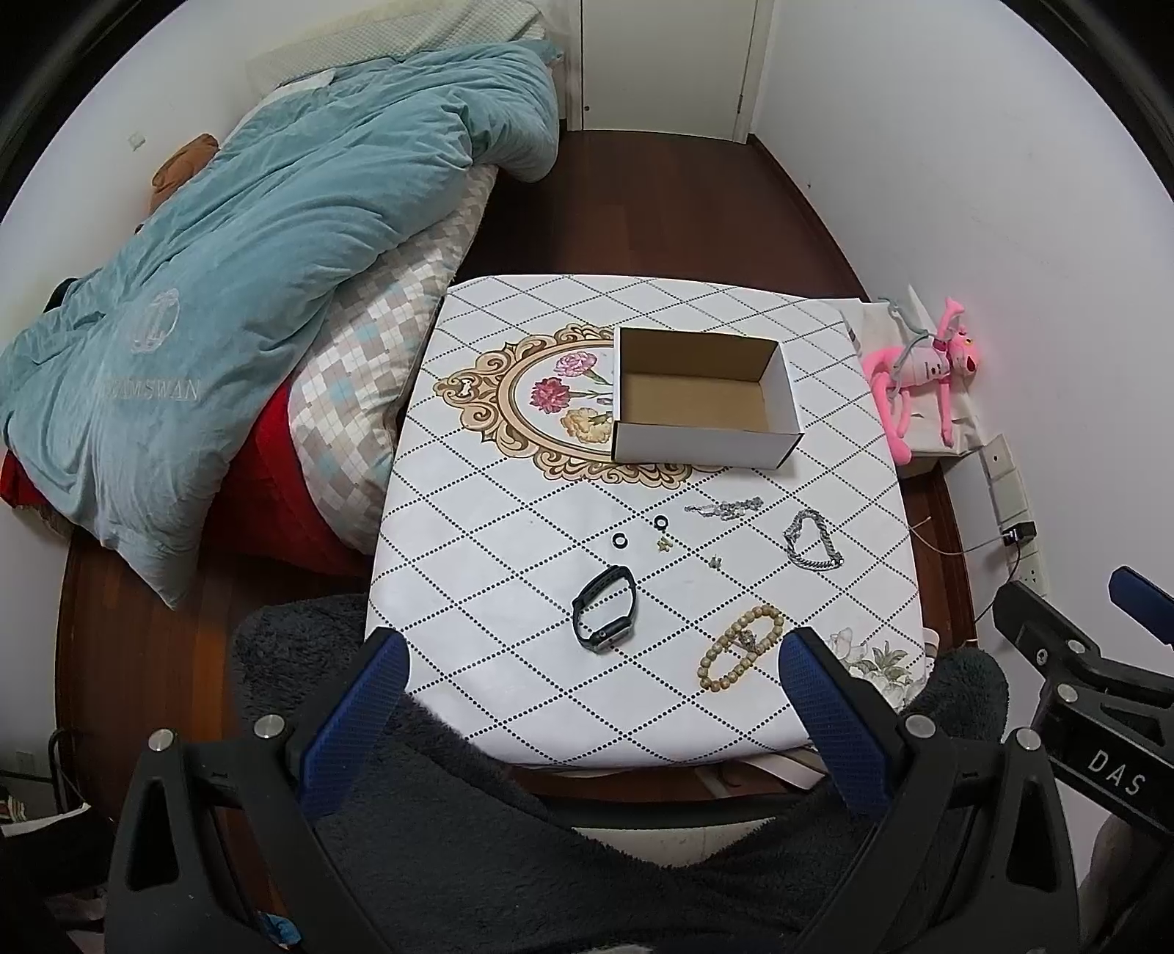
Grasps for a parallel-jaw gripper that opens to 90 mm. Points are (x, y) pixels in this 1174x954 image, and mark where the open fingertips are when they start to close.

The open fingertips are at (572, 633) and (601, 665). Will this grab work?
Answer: No

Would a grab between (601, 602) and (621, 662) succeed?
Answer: Yes

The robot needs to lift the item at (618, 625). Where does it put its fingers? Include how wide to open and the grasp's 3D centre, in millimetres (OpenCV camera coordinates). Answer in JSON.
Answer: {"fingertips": [[592, 619], [619, 652]], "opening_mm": 38, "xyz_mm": [12, 118, 379]}

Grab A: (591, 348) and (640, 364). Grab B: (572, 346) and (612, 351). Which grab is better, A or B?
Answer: A

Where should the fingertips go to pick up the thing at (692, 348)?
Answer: [[746, 426], [768, 474]]

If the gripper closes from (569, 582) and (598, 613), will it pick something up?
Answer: Yes

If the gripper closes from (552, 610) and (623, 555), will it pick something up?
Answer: No

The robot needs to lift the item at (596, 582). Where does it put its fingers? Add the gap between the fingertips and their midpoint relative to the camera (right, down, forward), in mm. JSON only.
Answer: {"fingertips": [[586, 570], [605, 605]], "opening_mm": 36, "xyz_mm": [4, 79, 400]}

